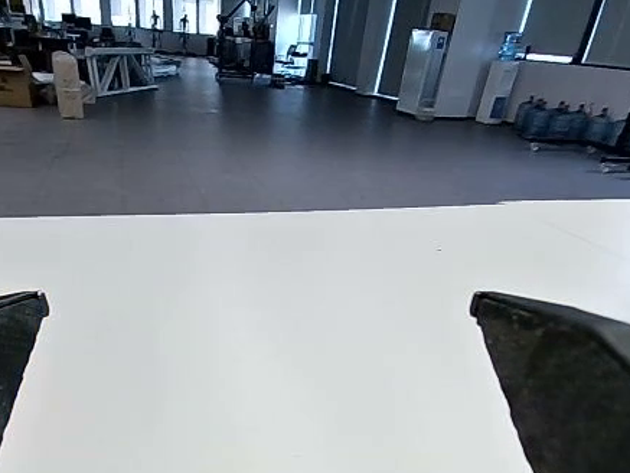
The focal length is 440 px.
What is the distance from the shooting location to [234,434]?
0.737ft

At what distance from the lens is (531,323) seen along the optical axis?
0.260 ft

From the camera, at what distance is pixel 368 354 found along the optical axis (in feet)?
1.003

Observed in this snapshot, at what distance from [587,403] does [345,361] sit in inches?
9.34

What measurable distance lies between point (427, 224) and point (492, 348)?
18.48 inches

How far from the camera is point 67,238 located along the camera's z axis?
0.403 m

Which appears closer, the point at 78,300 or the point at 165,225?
the point at 78,300

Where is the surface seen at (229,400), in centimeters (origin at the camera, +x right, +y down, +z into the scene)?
(-5.0, 9.7, 24.7)

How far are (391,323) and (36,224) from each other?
1.179 feet

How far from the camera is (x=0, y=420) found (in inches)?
3.01

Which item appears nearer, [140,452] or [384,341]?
[140,452]

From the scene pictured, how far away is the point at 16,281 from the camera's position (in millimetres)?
327

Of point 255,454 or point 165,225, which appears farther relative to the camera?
point 165,225

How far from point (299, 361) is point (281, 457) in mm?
81

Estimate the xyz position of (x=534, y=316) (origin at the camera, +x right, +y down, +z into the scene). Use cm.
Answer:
(3.7, 1.4, 7.9)

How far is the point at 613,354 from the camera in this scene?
0.210ft

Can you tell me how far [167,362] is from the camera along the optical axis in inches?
10.64

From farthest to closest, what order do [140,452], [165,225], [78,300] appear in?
[165,225] → [78,300] → [140,452]

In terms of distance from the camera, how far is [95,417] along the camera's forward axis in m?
0.223

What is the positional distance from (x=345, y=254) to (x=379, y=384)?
0.608ft

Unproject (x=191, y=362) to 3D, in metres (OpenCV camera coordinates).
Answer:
(-0.081, 0.083, 0.274)

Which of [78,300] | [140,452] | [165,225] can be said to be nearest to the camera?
[140,452]

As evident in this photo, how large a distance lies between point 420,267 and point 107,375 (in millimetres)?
305
